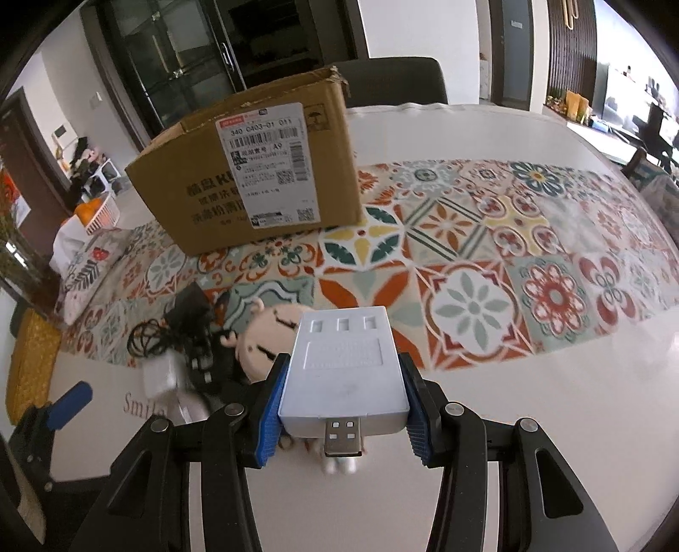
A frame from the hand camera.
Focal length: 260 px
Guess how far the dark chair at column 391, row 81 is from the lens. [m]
0.565m
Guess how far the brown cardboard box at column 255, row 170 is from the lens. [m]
0.207m
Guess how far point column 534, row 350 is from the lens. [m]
0.168m
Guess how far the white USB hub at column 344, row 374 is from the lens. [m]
0.099m
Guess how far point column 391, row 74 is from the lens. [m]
0.551m
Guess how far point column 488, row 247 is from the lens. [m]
0.230m
